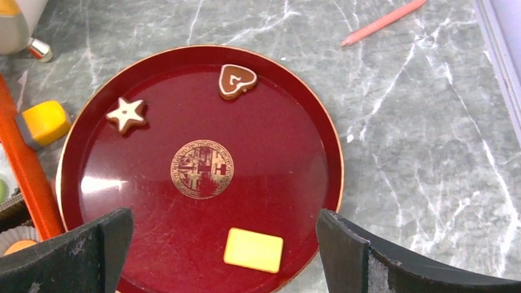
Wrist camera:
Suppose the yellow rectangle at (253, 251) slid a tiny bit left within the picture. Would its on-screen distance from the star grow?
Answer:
No.
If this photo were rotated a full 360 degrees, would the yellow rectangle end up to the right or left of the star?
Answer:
Right.
